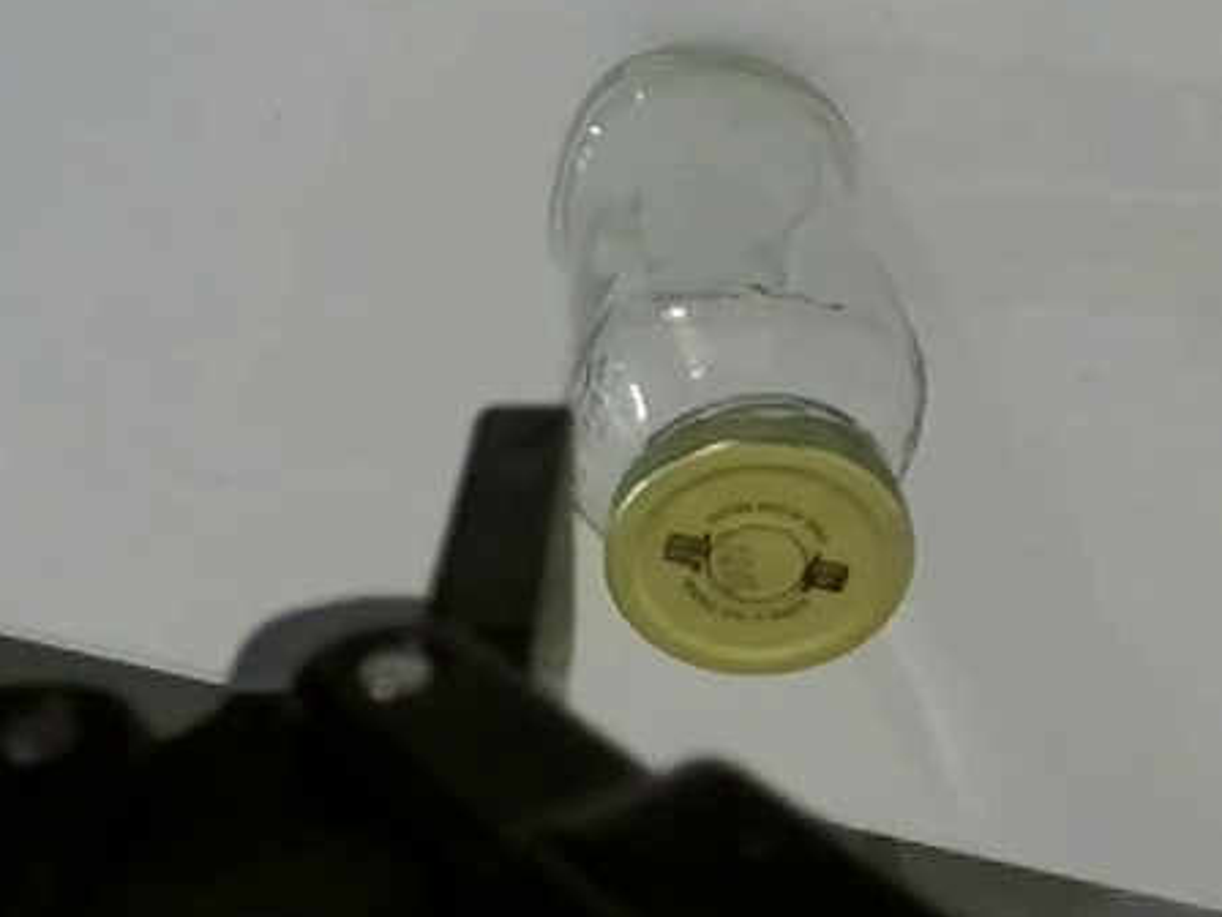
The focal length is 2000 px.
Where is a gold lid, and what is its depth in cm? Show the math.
Pixel: (754, 533)
Edge pixels: (606, 537), (909, 537)
Apparent size = 909 − 606 = 303 px
True size ≈ 6.3 cm
Distance = focal length × true size / apparent size = 2000 × 6.3 / 303 = 41.6 cm
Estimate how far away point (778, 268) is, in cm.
44.7
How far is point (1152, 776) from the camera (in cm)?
71.7
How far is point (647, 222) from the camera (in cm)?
47.7
